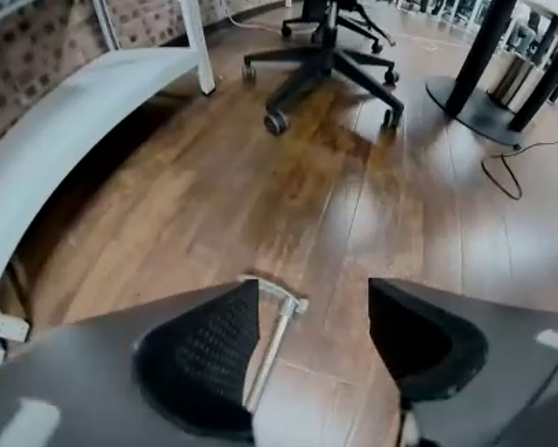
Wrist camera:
Between the handle at (275,347) and the surface at (171,220), what's closest to the camera?
A: the surface at (171,220) B: the handle at (275,347)
B
Straight-line distance, the surface at (169,169) to the handle at (275,347)?
A: 19.0 inches B: 11.4 inches
A
Figure out the depth difference between the surface at (169,169) and the closer surface at (432,208)
A: 2.6 inches B: 4.1 inches
B
The surface at (402,131) vs the surface at (252,61), which is nearer the lens?
A: the surface at (402,131) B: the surface at (252,61)
A
What's the camera's distance to the surface at (164,242)?
A: 17.1 inches B: 33.8 inches C: 67.2 inches
A
How far away does the surface at (429,274) sit from the point where this was shot?
A: 3.2 inches B: 6.7 inches C: 29.6 inches D: 14.1 inches
D
